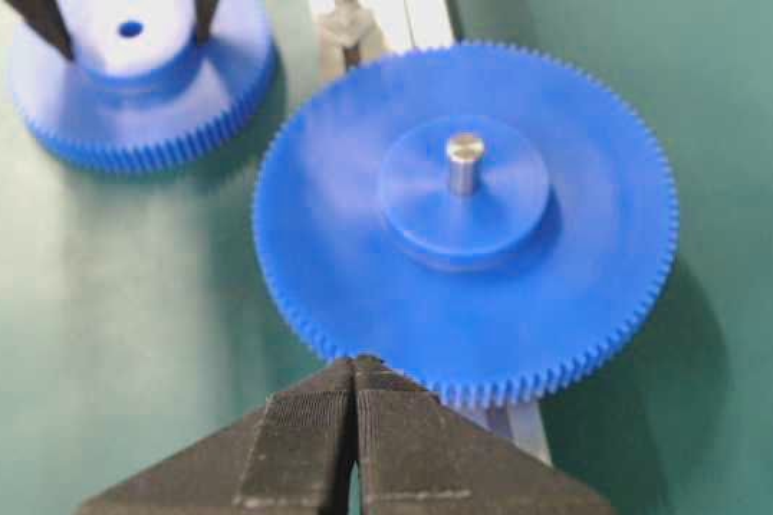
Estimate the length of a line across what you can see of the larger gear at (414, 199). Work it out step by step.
Physical span ≈ 14.9 cm
Opposite edges: (271, 148), (659, 287)
Span in the image = √((659 - 271)² + (287 - 148)²) = 412 px
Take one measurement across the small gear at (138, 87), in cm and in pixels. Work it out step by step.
Physical span ≈ 11.7 cm
Opposite edges: (10, 87), (267, 87)
Span in the image = 267 - 10 = 257 px
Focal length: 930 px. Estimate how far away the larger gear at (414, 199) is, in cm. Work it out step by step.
Distance from the camera = focal length · physical span / span in the image = 930 · 14.9 / 412 = 33.6 cm
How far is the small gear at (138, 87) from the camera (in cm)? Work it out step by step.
Distance from the camera = focal length · physical span / span in the image = 930 · 11.7 / 257 = 42.3 cm
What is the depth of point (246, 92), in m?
0.414
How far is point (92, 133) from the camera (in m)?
0.406
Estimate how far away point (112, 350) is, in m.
0.378
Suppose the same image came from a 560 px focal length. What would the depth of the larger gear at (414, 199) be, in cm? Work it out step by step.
Distance from the camera = focal length · physical span / span in the image = 560 · 14.9 / 412 = 20.3 cm
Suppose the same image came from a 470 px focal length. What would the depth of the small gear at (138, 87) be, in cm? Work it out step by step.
Distance from the camera = focal length · physical span / span in the image = 470 · 11.7 / 257 = 21.4 cm
